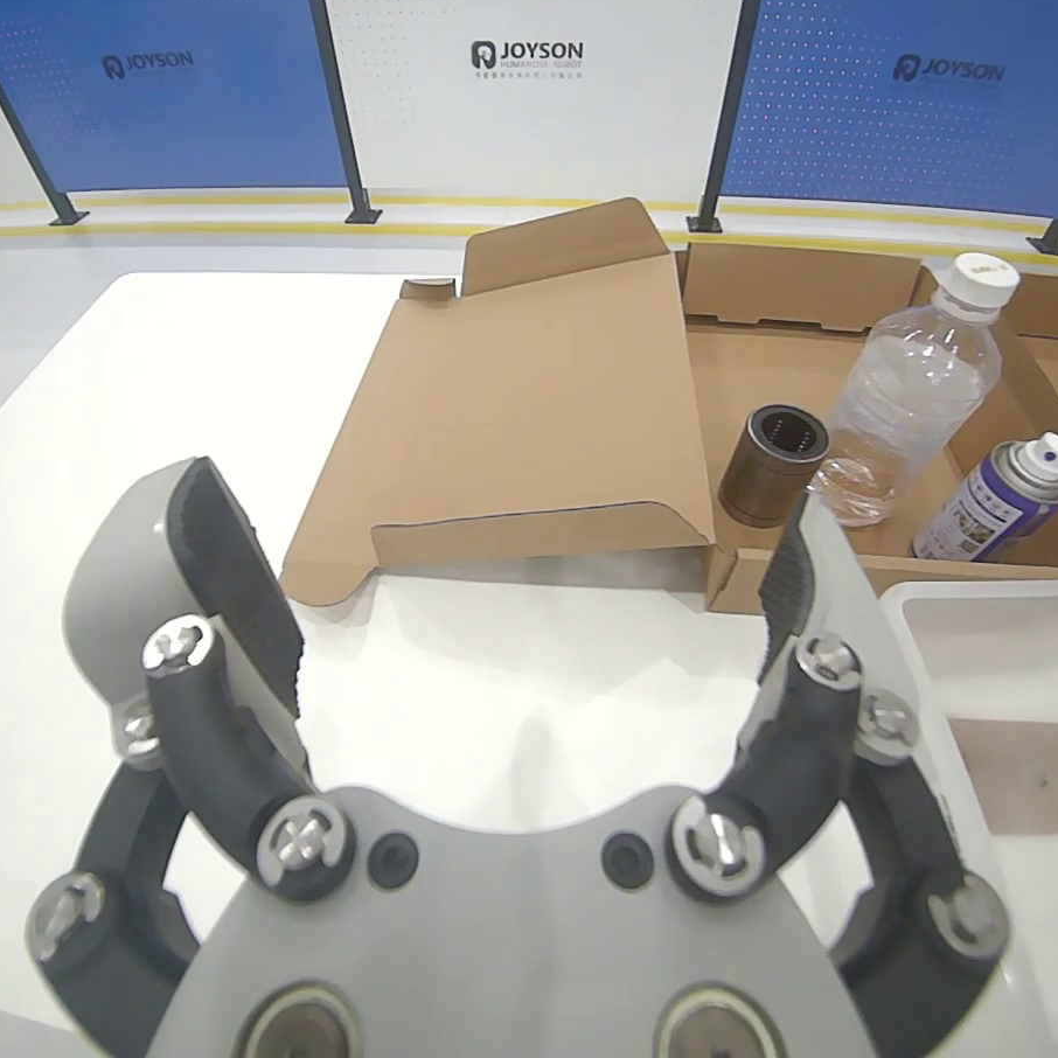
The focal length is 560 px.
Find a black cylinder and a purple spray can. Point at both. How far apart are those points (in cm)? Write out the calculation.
Black cylinder: at (771, 466), depth ≈ 33.6 cm
Purple spray can: at (1001, 505), depth ≈ 29.0 cm
Difference across the image ≈ 11.0 cm
Depth difference = 33.6 − 29.0 = 4.6 cm
Total distance = √(difference across the image² + depth difference²) = √(11.0² + 4.6²) = 11.9 cm
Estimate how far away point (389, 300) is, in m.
0.568
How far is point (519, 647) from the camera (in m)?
0.332
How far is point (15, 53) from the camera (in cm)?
210.1
